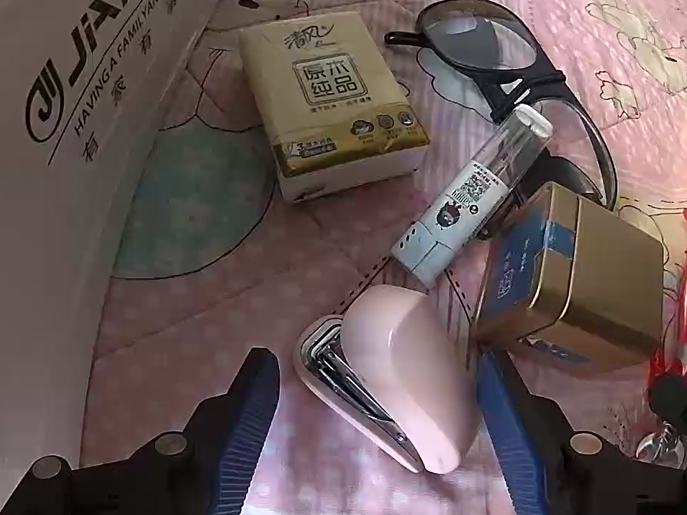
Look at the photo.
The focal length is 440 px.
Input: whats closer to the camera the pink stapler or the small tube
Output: The pink stapler is closer.
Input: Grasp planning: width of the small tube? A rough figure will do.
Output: Around 2 centimetres across.
